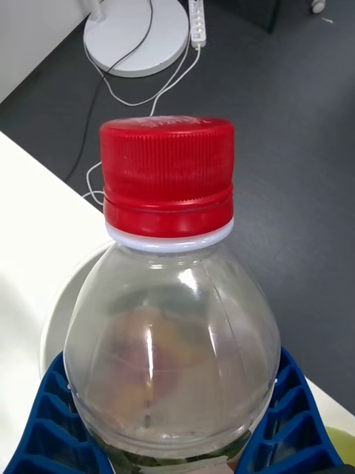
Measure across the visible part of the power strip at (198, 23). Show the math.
Physical size ≈ 8.1 cm
Edges: (190, 24), (205, 23)
Size in pixels = √((205 - 190)² + (24 - 23)²) = 15 px
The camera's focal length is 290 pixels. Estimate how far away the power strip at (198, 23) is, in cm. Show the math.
Distance from the camera = focal length · physical size / size in pixels = 290 · 8.1 / 15 = 156.6 cm
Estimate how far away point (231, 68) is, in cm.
153.6
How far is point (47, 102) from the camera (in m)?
1.56
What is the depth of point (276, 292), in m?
1.19
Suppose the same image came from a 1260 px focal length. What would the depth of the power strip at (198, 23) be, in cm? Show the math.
Distance from the camera = focal length · physical size / size in pixels = 1260 · 8.1 / 15 = 680.4 cm
